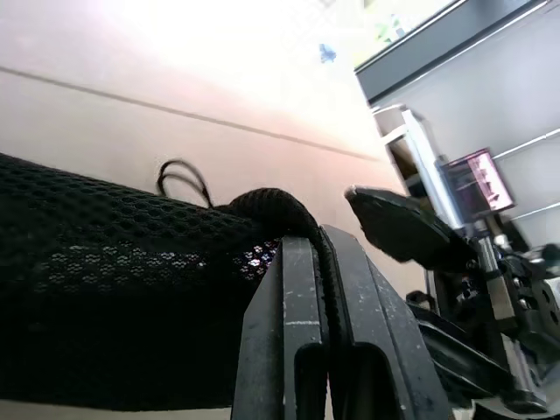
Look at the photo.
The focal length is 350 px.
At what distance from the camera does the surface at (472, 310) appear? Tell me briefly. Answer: Roughly 136 millimeters from the viewpoint.
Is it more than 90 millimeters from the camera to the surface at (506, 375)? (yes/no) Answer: yes
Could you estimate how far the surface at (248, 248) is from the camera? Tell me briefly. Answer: I'd say 95 millimeters.
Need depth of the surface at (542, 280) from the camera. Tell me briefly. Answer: Close to 129 millimeters.
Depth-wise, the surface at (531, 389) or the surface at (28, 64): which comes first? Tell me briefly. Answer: The surface at (531, 389), it seems.
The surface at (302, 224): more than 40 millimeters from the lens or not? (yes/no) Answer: yes
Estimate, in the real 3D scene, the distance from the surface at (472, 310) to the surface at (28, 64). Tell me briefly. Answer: About 236 millimeters.
